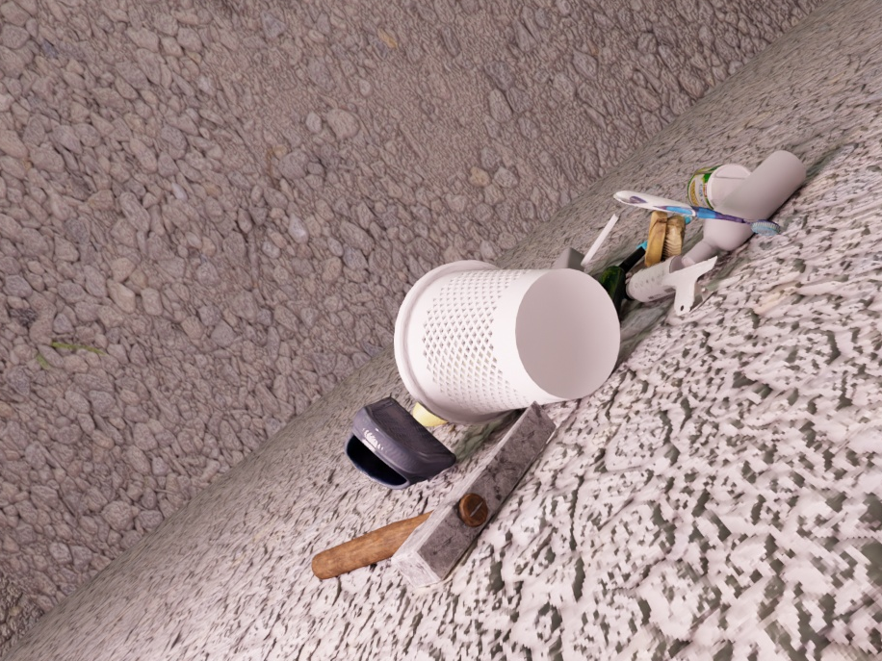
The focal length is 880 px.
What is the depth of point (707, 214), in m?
0.964
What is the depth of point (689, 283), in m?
0.910
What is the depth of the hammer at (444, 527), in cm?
90.1
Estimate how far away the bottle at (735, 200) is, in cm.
102.4
